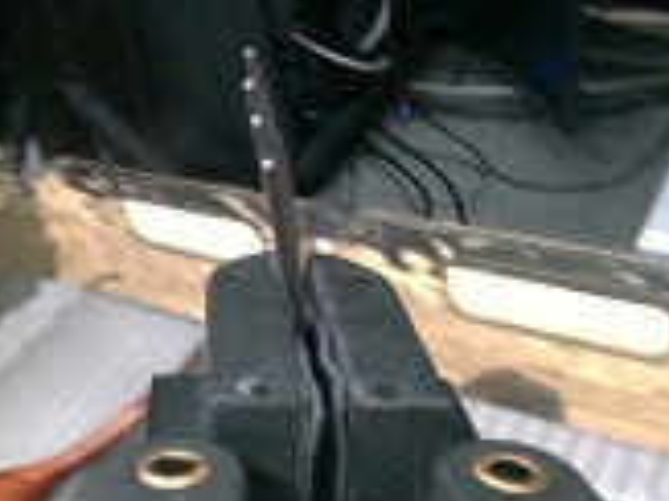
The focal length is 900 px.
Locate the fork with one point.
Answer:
(277,190)

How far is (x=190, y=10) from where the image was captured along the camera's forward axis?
4.748 feet

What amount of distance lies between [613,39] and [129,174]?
1.705 meters

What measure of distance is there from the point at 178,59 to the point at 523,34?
61.2 centimetres

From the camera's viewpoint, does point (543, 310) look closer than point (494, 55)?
Yes

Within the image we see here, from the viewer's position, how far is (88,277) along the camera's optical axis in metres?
0.470

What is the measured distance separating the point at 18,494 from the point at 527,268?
21.8 cm

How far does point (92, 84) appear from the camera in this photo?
5.186 feet

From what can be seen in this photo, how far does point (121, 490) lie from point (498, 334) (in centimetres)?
31.3

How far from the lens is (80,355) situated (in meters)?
0.429

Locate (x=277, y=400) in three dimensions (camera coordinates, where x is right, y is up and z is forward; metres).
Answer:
(-0.005, -0.013, 0.076)

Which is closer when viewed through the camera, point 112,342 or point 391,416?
point 391,416

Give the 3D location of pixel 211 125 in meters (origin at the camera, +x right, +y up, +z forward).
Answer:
(-0.222, 0.223, 1.578)

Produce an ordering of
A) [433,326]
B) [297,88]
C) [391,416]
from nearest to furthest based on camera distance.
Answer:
[391,416], [433,326], [297,88]

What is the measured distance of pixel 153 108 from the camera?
5.234 feet

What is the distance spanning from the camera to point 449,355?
382 mm

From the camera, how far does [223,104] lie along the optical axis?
1541 mm

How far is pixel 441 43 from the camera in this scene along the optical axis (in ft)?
6.356
